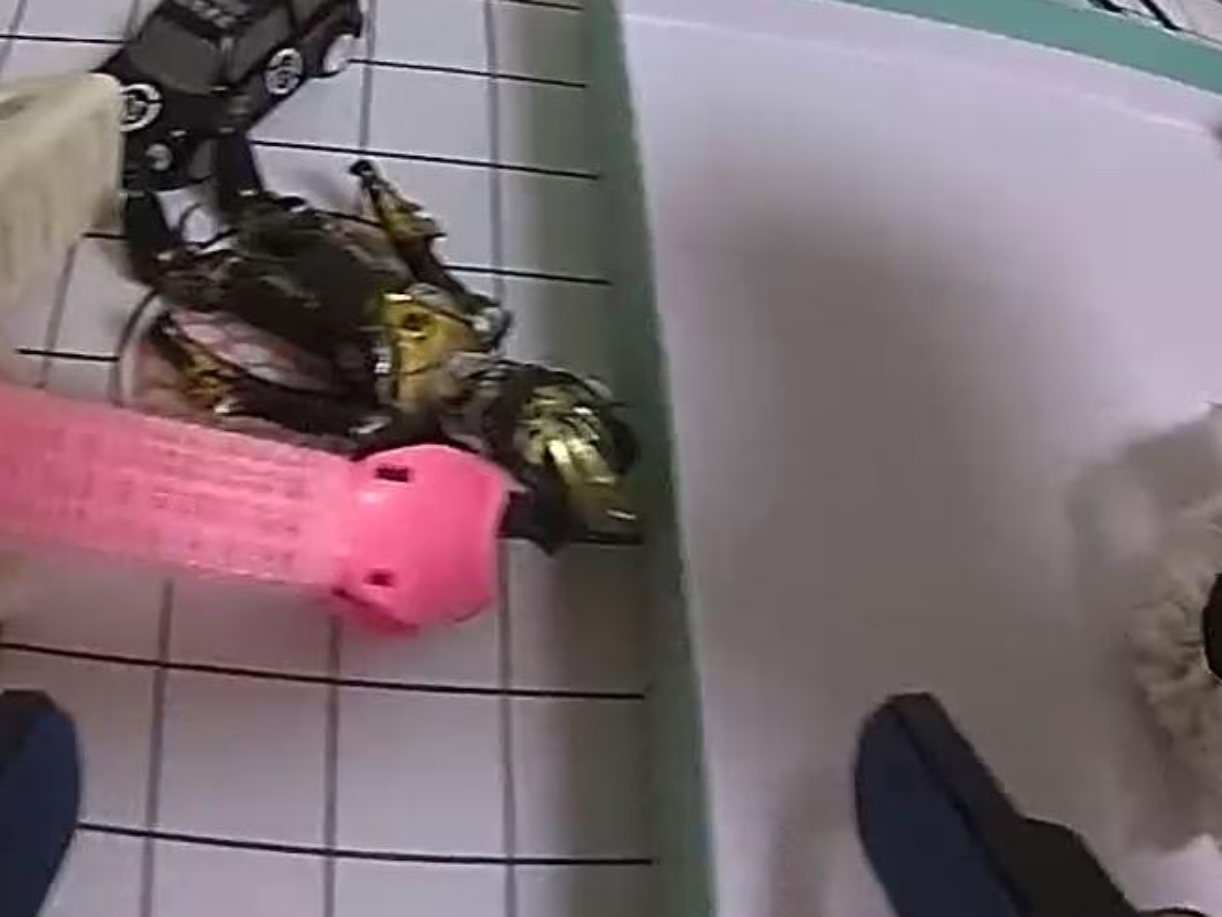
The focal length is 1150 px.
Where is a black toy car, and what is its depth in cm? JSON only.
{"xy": [242, 44], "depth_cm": 22.7}
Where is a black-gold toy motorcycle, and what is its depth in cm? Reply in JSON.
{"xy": [364, 334], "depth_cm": 19.2}
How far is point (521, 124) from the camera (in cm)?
26.0
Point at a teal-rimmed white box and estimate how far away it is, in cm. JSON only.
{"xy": [655, 315], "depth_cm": 19.8}
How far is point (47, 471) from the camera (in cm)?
15.6
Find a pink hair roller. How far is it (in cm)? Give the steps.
Location: (167, 494)
Edge pixels: (133, 567), (157, 415)
Size in pixels = √((157 − 133)² + (567 − 415)²) = 154 px
Physical size ≈ 2.2 cm
Depth = focal length × physical size ÷ size in pixels = 1150 × 2.2 ÷ 154 = 16.4 cm
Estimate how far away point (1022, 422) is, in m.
0.233
